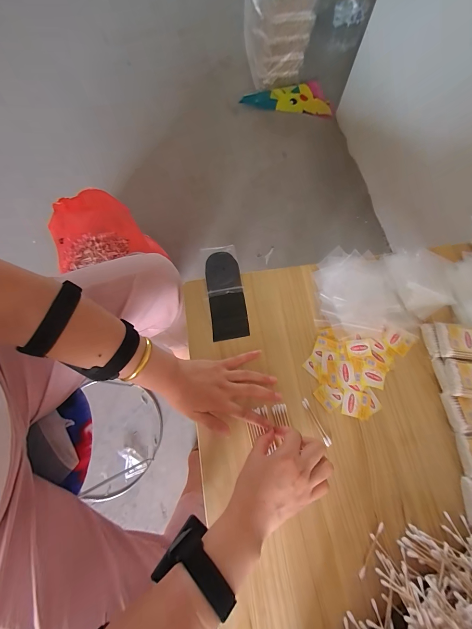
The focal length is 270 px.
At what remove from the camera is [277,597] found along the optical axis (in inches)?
13.91

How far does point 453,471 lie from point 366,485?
0.133 meters

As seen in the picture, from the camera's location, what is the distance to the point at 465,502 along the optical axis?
1.249 ft

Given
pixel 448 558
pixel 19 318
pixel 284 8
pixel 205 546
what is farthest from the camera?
pixel 284 8

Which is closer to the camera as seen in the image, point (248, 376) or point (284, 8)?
point (248, 376)

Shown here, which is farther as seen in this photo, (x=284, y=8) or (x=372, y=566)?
(x=284, y=8)

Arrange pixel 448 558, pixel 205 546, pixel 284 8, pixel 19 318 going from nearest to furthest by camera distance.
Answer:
pixel 19 318
pixel 205 546
pixel 448 558
pixel 284 8

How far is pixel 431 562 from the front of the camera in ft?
1.139

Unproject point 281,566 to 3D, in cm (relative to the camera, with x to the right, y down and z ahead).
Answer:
(6.0, 33.3, 36.4)

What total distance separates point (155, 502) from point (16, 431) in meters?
0.609

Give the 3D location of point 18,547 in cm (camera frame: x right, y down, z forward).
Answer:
(-26.5, 28.4, 34.0)

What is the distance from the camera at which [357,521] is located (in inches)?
14.80

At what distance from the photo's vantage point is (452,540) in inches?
14.37

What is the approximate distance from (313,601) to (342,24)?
7.213ft

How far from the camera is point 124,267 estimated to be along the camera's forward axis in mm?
479

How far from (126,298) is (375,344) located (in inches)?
16.93

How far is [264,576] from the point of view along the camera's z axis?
0.362 meters

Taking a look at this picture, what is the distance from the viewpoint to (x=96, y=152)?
1.116m

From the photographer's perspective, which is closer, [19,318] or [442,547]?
[19,318]

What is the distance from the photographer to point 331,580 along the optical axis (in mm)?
352

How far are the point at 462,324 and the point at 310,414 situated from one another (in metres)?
0.301

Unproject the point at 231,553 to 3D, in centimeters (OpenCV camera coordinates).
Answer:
(-0.5, 23.6, 27.3)

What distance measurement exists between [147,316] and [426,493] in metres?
0.518
